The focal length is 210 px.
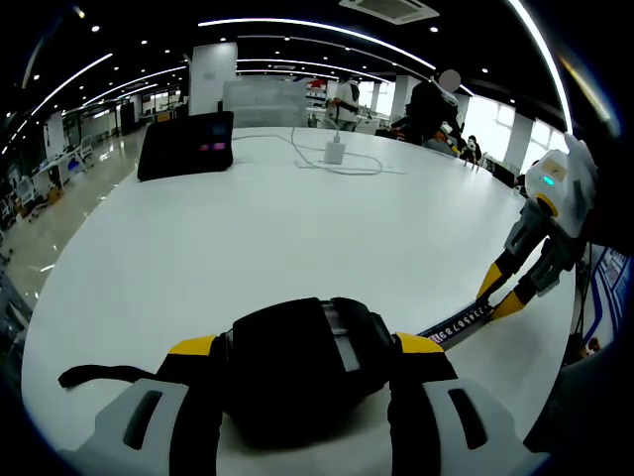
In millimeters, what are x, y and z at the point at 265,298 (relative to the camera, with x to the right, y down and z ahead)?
(-41, 52, 179)

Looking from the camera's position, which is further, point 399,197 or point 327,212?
point 399,197

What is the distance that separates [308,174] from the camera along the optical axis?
422 mm

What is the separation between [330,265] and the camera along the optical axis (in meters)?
0.221

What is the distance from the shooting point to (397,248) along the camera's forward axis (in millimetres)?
256

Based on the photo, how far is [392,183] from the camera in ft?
1.452

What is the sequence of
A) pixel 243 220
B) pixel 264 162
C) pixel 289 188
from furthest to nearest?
pixel 264 162 > pixel 289 188 > pixel 243 220

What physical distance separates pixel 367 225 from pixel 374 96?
6.869 metres

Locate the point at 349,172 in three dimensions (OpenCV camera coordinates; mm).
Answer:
(86, -158, 461)

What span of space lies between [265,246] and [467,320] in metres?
0.233

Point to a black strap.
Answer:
(90,377)

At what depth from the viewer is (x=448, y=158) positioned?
1.035m

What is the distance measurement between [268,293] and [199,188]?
25.9 cm

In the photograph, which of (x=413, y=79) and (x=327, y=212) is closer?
(x=327, y=212)

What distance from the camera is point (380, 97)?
5100 millimetres

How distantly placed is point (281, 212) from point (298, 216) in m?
0.025

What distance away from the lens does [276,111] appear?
3.095 ft

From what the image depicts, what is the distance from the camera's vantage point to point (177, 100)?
3554 mm
